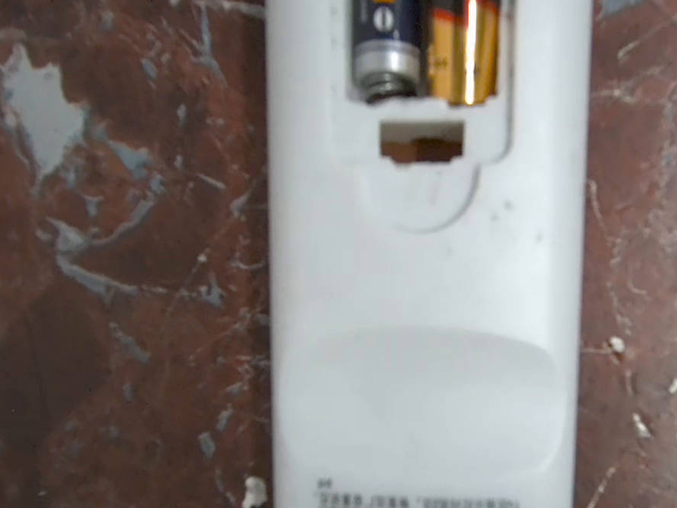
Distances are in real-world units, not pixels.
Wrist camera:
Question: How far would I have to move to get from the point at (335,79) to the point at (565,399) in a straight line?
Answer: Best guess: 55 mm.

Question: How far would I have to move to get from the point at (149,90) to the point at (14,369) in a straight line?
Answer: Best guess: 58 mm.

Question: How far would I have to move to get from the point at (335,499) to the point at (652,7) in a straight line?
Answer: Best guess: 92 mm.

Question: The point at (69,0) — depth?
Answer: It's 110 mm away.

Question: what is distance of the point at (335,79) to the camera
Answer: The depth is 78 mm.

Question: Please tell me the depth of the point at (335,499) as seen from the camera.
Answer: Roughly 77 mm.

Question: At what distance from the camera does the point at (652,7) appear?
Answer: Maybe 84 mm.

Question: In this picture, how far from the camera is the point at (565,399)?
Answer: Estimated at 71 mm.

